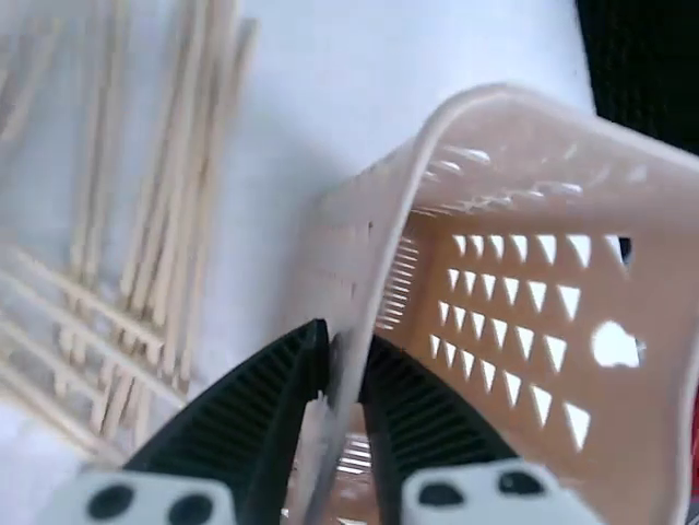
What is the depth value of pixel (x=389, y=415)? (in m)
Estimated at 0.095 m.
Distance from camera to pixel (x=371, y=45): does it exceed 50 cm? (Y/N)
N
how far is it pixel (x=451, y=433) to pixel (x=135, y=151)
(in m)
0.173 m
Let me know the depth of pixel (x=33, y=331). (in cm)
I'd estimate 19.3 cm.
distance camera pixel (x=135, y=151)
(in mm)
It's about 201 mm away.
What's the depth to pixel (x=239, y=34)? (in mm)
Somewhere near 212 mm.
